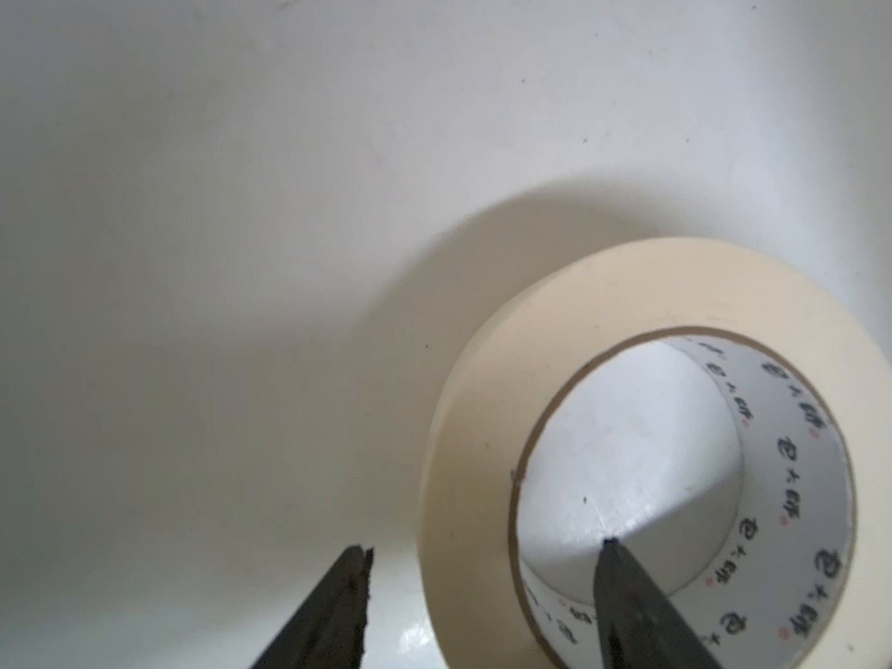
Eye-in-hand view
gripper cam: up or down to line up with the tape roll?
Down.
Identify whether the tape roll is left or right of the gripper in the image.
Right.
